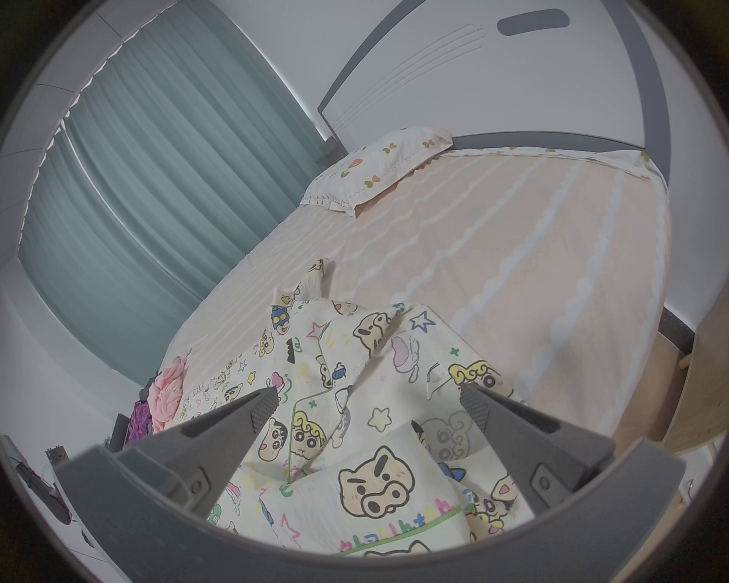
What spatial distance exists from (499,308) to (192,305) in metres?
2.021

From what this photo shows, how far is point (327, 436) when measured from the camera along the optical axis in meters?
0.160

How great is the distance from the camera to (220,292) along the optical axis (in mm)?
924

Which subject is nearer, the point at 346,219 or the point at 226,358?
the point at 226,358

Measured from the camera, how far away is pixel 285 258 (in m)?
0.584

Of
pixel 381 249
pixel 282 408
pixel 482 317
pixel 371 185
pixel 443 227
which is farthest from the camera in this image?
pixel 371 185

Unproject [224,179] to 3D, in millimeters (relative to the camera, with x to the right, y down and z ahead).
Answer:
(-1025, -822, 1130)

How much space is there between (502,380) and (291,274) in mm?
457

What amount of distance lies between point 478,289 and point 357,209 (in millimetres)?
364

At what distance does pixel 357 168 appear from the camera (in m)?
0.479

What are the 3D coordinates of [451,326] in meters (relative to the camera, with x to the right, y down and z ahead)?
(0.081, 0.033, 0.173)

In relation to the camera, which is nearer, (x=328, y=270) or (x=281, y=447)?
(x=281, y=447)

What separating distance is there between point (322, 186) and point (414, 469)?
0.824 meters

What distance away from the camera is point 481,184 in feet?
0.975

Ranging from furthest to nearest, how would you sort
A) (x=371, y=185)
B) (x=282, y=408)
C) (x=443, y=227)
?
(x=371, y=185), (x=443, y=227), (x=282, y=408)

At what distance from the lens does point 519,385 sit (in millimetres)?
114

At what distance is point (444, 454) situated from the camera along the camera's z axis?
0.359 ft

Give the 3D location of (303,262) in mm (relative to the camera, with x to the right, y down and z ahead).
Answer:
(-150, -73, 471)

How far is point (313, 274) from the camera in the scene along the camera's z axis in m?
0.312

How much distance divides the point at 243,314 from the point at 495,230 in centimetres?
58.2

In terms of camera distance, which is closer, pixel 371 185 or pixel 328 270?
pixel 328 270

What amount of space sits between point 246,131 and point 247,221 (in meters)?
0.686

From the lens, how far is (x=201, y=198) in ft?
3.619
